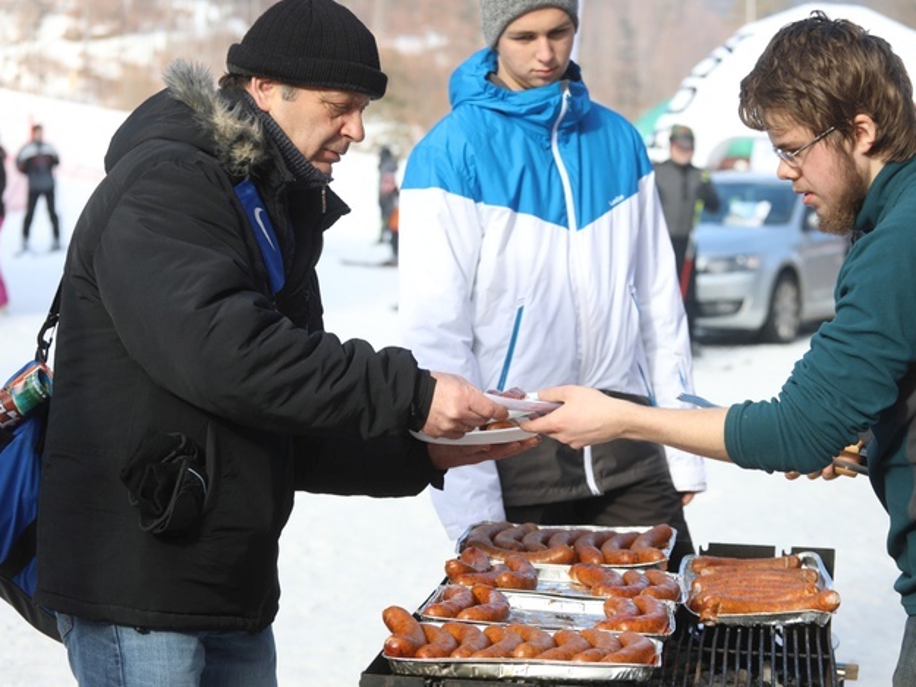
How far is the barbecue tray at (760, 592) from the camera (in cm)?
318.4
